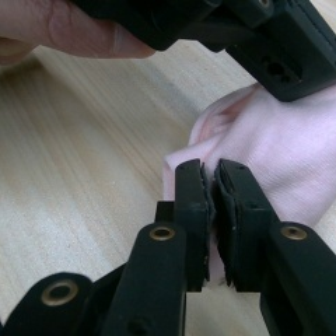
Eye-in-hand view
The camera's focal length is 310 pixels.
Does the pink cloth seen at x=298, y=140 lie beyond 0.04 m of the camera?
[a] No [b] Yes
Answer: b
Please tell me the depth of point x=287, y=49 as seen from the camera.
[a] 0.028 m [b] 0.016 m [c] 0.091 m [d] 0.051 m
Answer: c
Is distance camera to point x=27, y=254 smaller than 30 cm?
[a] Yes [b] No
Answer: a
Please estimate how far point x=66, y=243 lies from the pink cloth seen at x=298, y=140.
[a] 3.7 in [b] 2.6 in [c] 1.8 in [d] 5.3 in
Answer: a
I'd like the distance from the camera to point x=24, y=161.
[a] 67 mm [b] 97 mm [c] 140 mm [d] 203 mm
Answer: c
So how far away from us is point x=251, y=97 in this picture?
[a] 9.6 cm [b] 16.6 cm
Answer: a
